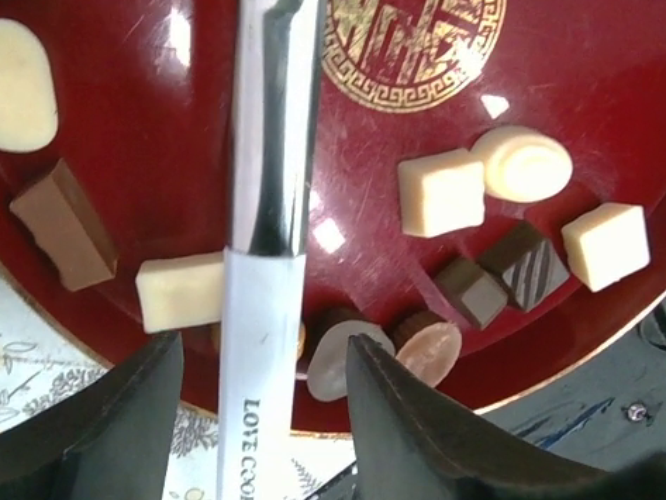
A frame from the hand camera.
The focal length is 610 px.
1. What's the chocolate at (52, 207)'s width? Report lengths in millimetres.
about 19 millimetres
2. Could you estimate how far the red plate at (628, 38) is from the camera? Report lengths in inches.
about 8.6 inches
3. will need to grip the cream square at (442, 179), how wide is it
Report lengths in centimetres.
about 2.9 centimetres
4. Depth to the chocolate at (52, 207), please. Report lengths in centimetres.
about 17.3 centimetres
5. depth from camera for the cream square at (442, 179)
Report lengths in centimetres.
about 20.6 centimetres
